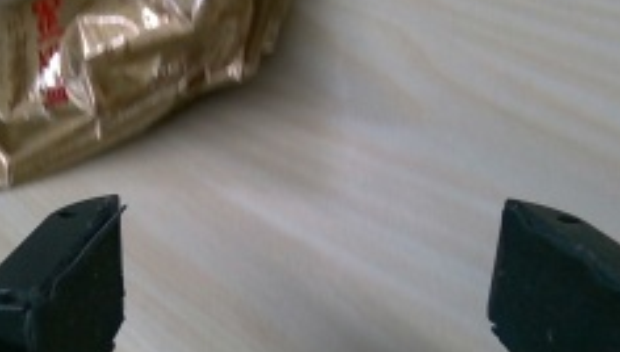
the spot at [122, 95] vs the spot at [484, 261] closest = spot at [484, 261]
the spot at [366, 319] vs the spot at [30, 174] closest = spot at [366, 319]
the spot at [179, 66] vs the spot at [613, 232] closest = spot at [613, 232]
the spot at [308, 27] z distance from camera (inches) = 8
